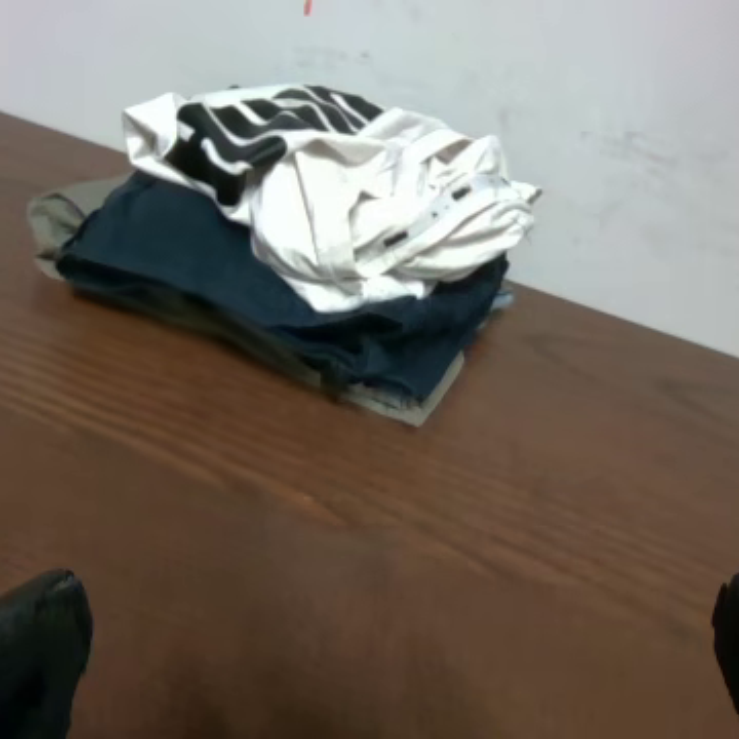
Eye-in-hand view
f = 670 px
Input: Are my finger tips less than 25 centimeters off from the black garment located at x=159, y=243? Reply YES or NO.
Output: NO
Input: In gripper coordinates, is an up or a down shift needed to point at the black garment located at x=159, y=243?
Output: down
